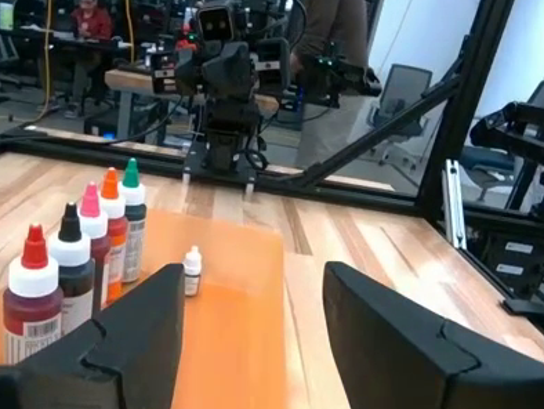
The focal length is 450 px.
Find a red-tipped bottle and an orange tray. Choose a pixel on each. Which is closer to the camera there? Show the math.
Red-tipped bottle: pixel (35, 295), depth ≈ 25.9 cm
Orange tray: pixel (231, 394), depth ≈ 33.1 cm
Depths: 25.9 < 33.1
Closer to the camera: red-tipped bottle
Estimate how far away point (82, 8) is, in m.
3.769
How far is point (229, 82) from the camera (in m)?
0.541
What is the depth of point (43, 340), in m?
0.269
